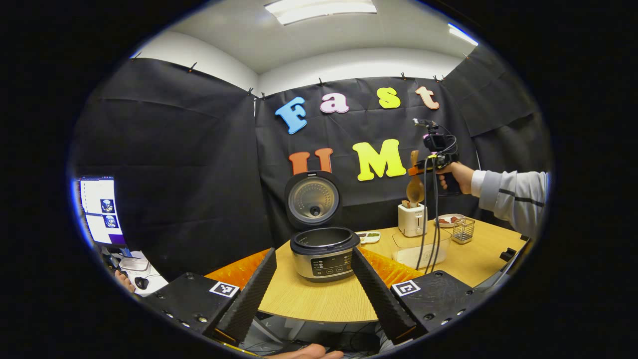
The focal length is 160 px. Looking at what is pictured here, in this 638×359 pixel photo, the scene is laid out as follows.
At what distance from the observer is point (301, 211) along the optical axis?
743 millimetres

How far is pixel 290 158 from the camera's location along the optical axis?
1.16 metres

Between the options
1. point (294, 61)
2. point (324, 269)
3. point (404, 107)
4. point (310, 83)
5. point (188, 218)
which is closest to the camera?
point (324, 269)

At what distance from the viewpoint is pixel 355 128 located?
1068mm

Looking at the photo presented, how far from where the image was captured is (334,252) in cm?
41.3

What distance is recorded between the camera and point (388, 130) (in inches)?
39.33

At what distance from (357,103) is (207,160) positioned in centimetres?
114.4

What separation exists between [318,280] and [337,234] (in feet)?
0.76

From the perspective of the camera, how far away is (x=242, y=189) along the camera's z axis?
102.0cm

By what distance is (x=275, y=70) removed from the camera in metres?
1.59

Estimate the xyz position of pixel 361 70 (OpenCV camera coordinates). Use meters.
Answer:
(0.412, -1.190, 1.113)

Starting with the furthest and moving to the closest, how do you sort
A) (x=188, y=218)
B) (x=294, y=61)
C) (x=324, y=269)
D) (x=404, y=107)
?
(x=294, y=61) → (x=404, y=107) → (x=188, y=218) → (x=324, y=269)

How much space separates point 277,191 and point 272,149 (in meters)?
0.37

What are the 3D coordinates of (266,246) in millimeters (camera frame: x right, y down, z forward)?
(-393, 567, 1089)

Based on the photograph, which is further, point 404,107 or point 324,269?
point 404,107

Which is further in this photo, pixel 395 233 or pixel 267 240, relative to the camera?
pixel 267 240

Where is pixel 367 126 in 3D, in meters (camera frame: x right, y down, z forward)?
(0.360, -0.441, 1.043)

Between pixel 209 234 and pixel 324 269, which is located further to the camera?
pixel 209 234

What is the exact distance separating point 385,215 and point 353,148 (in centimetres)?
56.1

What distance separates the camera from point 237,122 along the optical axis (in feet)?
3.38

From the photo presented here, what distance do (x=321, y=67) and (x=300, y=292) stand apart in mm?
2109

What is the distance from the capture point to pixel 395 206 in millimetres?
952

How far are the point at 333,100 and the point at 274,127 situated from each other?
542mm
